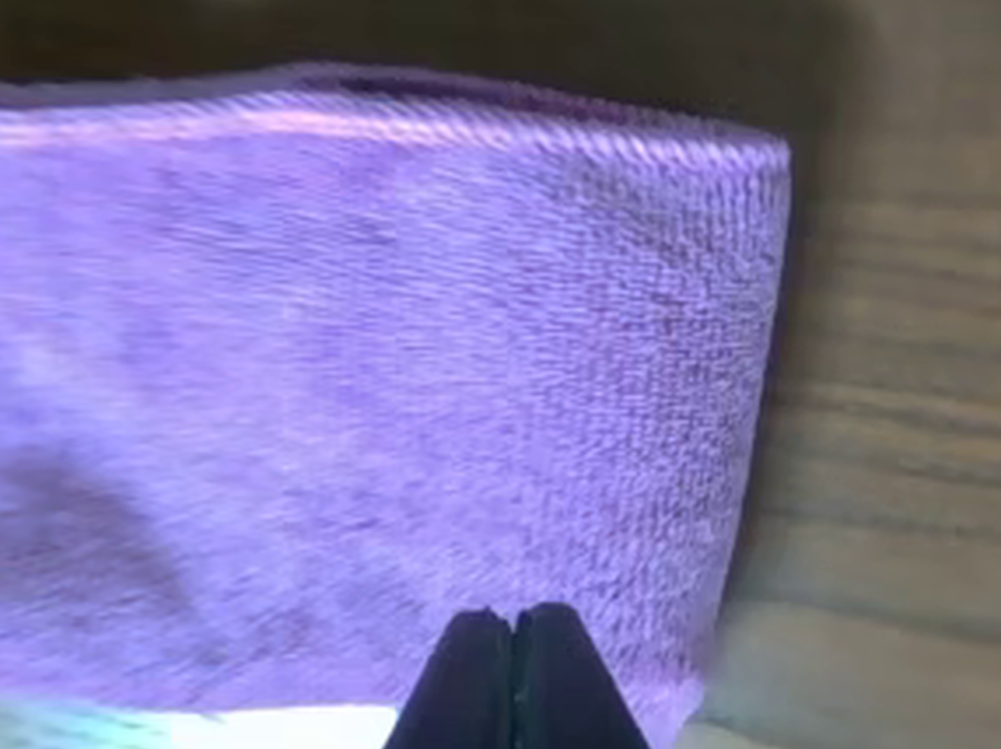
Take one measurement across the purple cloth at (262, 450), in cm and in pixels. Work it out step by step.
True size ≈ 10.3 cm
Edges: (245, 705), (288, 73)
Size in the image = √((288 − 245)² + (705 − 73)²) = 633 px
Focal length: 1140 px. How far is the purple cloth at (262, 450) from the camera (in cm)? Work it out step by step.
Depth = focal length × true size ÷ size in the image = 1140 × 10.3 ÷ 633 = 18.5 cm
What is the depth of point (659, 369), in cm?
16.8
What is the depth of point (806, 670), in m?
0.201
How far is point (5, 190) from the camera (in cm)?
17.7
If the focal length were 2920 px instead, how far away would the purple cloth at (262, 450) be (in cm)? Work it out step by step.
Depth = focal length × true size ÷ size in the image = 2920 × 10.3 ÷ 633 = 47.5 cm
